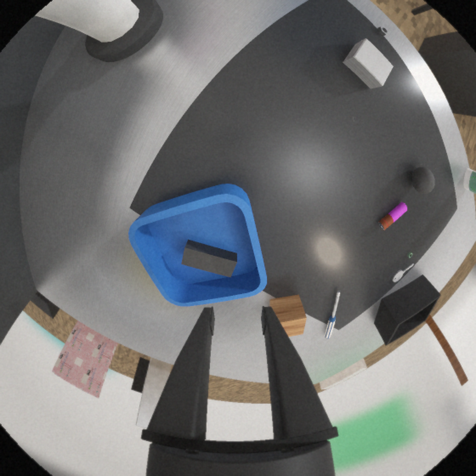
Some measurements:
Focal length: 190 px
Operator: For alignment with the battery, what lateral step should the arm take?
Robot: Approximately 20.7 cm right.
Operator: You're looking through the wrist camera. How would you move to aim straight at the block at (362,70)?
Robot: Adjust 12.6 cm right and 19.9 cm up.
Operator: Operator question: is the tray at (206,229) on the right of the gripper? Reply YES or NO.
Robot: NO
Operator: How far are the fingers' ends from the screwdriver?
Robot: The fingertips are 26.0 cm from the screwdriver.
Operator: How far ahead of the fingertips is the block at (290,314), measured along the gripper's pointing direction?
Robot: Around 7.4 cm forward.
